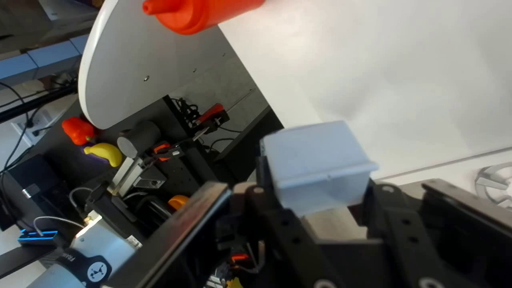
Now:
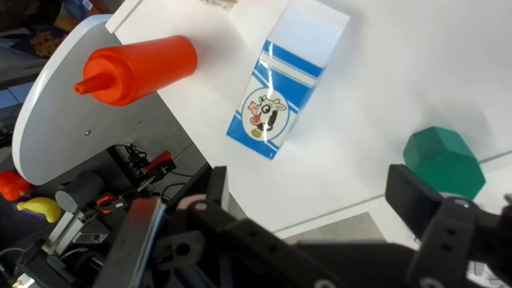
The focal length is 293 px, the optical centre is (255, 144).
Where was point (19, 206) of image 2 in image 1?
[86, 150]
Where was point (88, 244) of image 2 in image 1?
[147, 189]
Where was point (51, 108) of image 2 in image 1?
[112, 48]
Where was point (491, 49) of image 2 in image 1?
out of view
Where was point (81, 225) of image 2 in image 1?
[141, 170]
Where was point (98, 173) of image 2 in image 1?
[155, 122]
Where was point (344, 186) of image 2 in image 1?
[435, 142]
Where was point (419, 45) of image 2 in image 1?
out of view
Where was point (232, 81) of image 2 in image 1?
[308, 12]
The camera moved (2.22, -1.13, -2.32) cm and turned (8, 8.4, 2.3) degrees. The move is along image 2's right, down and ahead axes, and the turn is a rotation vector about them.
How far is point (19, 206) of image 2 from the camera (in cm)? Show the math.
In image 1: (86, 150)
Lens distortion: small
Corrected for the turn = (86, 150) rotated by (-8, -8.4, -2.3) degrees = (21, 203)
Shift in y = 203 - 206 = -3 px, too small to triangulate
Estimated depth ≈ 63.2 cm
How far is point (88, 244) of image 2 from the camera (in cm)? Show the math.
In image 1: (147, 189)
Lens distortion: small
Corrected for the turn = (147, 189) rotated by (-8, -8.4, -2.3) degrees = (93, 243)
Shift in x = 93 - 88 = 5 px, too small to triangulate
Estimated depth ≈ 61.3 cm
